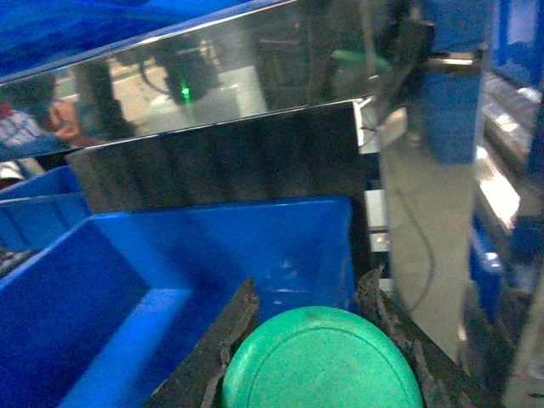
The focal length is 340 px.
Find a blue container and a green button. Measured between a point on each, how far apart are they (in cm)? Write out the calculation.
Blue container: pixel (170, 255), depth ≈ 57.9 cm
Green button: pixel (321, 360), depth ≈ 7.0 cm
Difference across the image ≈ 19.3 cm
Depth difference = 57.9 − 7.0 = 50.9 cm
Straight-line distance = √(difference across the image² + depth difference²) = √(19.3² + 50.9²) = 54.4 cm
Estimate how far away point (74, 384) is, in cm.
49.9
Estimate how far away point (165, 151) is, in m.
0.497
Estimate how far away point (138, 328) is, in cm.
56.6
